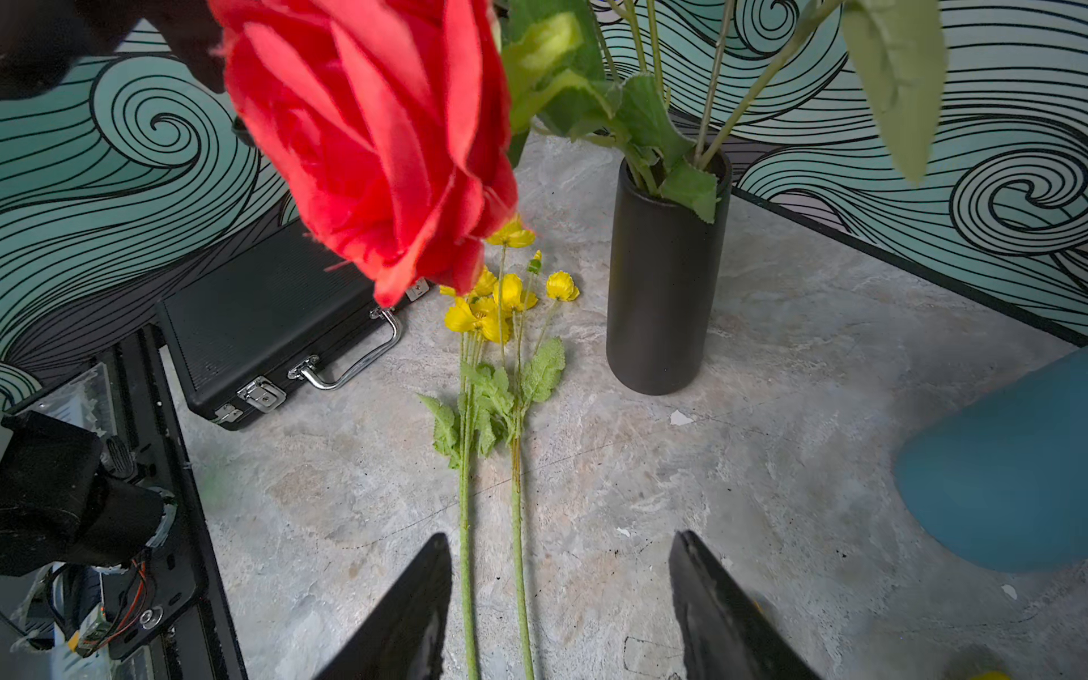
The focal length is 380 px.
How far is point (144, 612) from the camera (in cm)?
32.5
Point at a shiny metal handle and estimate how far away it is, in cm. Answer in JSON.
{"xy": [304, 372], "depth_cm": 42.5}
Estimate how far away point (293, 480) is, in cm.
38.8
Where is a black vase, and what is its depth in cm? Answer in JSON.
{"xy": [666, 246], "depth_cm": 25.8}
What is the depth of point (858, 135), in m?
0.44
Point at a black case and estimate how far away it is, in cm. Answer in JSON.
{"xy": [285, 305], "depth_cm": 43.5}
